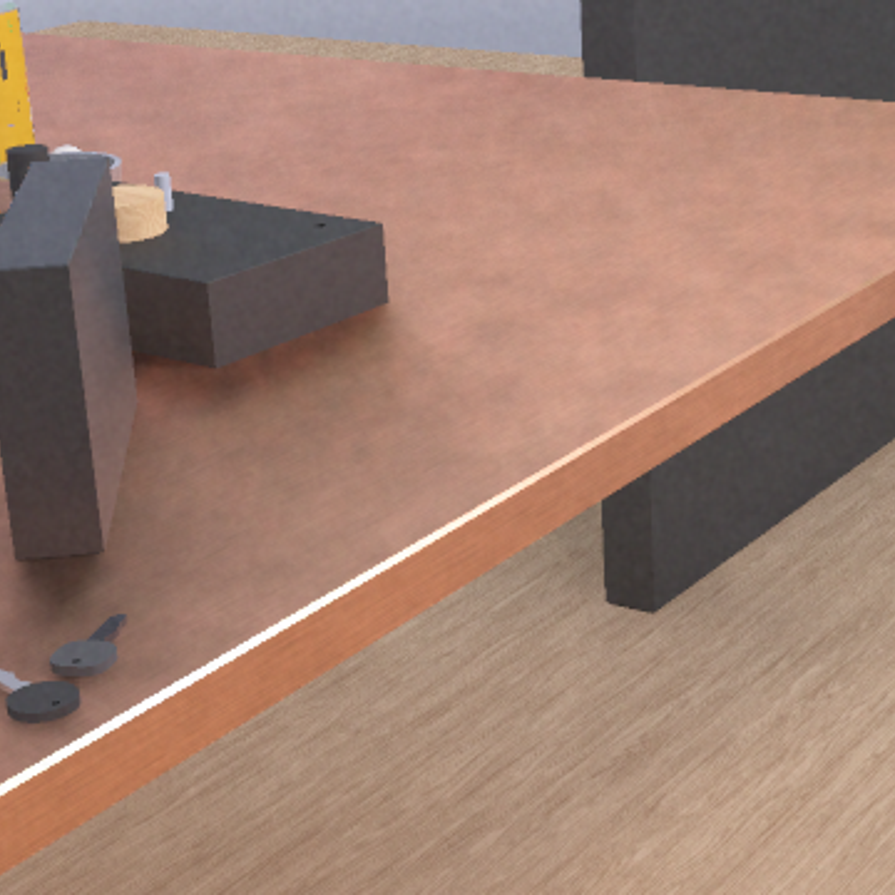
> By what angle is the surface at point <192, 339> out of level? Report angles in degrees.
90°
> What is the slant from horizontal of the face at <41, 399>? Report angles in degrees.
90°
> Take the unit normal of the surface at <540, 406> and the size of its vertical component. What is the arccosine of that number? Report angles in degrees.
0°
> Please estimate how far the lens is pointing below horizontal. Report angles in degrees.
20°
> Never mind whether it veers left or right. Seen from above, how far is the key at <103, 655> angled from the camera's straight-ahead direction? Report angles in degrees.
17°
